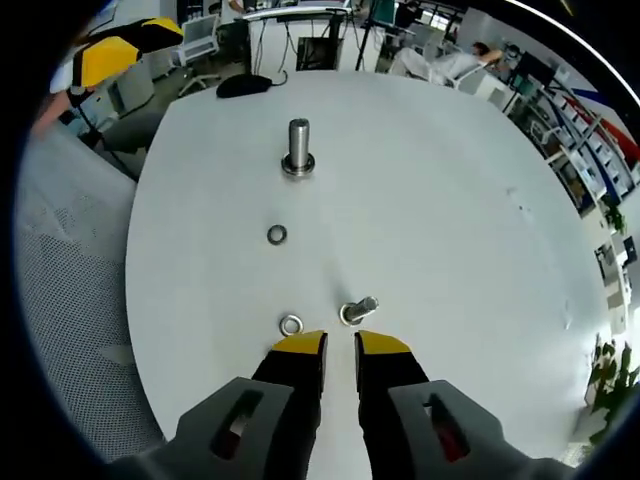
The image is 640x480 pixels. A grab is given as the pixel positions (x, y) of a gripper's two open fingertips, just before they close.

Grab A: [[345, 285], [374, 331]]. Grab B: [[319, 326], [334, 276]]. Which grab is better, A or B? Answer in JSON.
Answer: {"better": "A", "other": "misses"}

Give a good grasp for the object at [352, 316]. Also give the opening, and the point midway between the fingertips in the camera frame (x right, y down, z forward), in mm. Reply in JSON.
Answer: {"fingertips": [[350, 335], [364, 286]], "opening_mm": 37, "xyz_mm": [16, 50, 139]}

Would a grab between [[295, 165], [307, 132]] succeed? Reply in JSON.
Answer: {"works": true}

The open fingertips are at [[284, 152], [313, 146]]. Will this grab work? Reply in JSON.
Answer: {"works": true}

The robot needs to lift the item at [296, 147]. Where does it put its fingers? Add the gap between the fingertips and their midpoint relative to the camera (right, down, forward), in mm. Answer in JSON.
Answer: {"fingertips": [[268, 148], [329, 150]], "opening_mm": 61, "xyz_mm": [-35, -88, 194]}

